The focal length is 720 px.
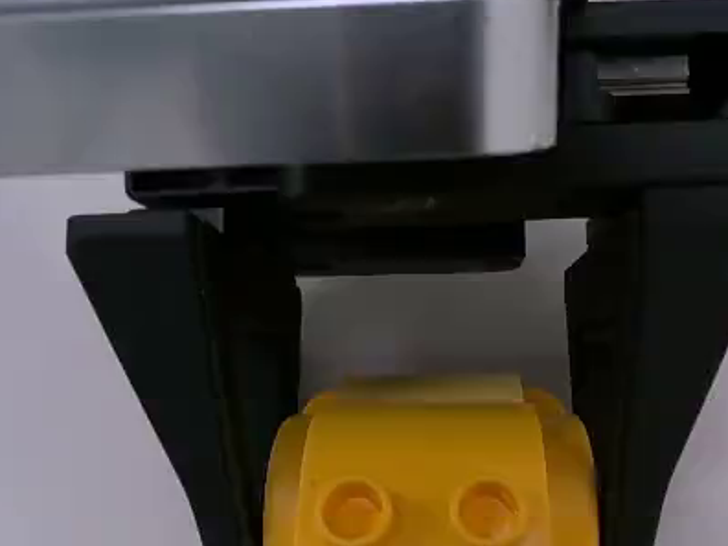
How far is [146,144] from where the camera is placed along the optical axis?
67 millimetres

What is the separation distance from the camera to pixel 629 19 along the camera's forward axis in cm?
10.2

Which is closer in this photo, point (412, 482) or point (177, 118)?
point (177, 118)

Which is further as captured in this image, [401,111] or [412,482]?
[412,482]

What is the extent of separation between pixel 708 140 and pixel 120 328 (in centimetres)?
8.2

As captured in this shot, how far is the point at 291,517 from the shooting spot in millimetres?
95

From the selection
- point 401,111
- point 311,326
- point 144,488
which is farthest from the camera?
point 311,326

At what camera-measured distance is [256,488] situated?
4.42 inches

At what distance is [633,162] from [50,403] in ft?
0.449

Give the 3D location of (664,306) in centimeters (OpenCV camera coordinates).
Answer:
(4.0, 0.4, 9.4)

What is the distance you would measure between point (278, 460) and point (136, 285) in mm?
31

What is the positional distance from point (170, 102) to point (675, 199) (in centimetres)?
6.2

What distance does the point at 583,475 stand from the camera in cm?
10.2

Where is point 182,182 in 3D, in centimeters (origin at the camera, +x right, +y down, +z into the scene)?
(-2.4, -1.2, 9.9)

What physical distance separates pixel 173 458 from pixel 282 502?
0.068ft

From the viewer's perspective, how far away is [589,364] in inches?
4.66

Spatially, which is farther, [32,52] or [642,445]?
[642,445]

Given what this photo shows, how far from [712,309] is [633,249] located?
1.4cm

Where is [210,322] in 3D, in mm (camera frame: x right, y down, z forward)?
(-21, 7, 102)

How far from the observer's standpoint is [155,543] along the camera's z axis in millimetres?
144

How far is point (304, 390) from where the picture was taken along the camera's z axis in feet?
0.531

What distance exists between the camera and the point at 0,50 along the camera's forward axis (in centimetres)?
6.5

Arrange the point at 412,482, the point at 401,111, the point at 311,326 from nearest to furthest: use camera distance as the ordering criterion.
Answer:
the point at 401,111, the point at 412,482, the point at 311,326
